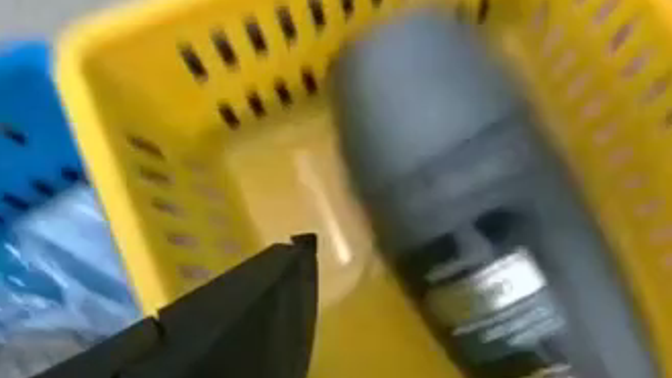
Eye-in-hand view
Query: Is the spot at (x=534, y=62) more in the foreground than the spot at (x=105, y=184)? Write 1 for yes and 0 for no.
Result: 0
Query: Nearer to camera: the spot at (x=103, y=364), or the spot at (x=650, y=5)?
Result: spot at (x=103, y=364)
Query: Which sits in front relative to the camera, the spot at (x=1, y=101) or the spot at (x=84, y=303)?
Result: spot at (x=1, y=101)
